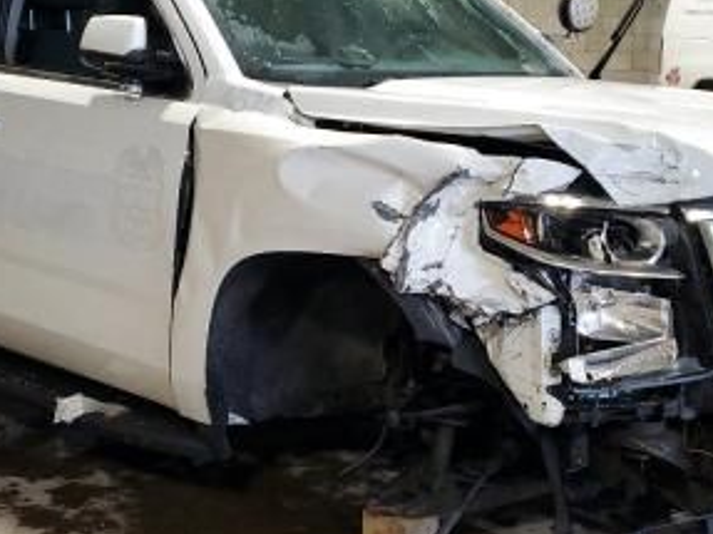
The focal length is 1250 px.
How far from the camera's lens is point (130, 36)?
338 cm

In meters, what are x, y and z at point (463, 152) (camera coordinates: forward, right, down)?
(2.92, 0.25, -0.27)

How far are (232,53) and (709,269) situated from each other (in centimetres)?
148

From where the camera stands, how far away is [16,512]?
3.89m

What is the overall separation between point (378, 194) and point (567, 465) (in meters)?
0.81

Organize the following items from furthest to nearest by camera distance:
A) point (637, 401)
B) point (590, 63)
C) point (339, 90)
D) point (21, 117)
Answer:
1. point (590, 63)
2. point (21, 117)
3. point (339, 90)
4. point (637, 401)

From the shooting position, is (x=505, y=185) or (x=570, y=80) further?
(x=570, y=80)

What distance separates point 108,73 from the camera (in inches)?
138

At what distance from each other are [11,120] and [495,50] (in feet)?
5.30

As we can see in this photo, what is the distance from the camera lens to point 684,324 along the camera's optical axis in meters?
2.81

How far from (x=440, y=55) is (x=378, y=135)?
0.96m

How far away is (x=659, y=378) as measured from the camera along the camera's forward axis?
9.08ft

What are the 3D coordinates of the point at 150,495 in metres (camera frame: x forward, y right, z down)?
(4.06, -0.67, 0.75)

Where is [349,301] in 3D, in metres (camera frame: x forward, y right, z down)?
(3.62, -0.02, 0.10)

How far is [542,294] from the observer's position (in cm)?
275

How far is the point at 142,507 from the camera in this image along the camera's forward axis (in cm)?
396

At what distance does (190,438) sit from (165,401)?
0.15 m

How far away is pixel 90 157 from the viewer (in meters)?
3.70

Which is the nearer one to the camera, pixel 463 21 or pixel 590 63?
pixel 463 21

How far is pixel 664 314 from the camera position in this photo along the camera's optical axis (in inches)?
110

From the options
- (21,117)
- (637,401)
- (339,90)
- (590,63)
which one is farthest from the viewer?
(590,63)

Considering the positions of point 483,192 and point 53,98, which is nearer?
point 483,192

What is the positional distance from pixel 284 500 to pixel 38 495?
798 mm
